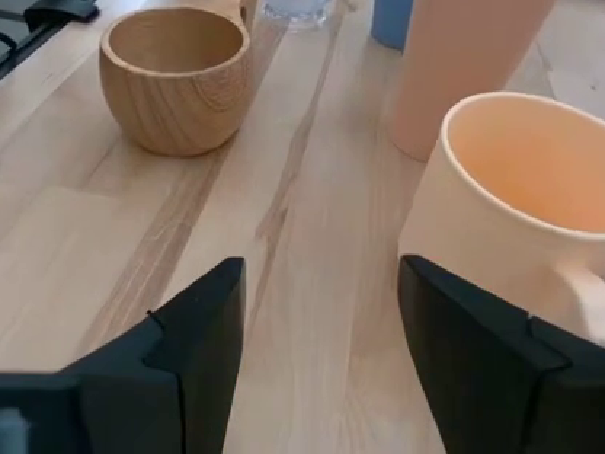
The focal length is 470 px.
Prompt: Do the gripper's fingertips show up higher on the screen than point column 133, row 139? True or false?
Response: False

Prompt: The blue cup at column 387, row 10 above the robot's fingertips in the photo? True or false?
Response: True

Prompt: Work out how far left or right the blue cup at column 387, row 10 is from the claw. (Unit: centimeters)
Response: right: 8.5

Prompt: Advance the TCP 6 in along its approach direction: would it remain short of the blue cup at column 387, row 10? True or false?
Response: True

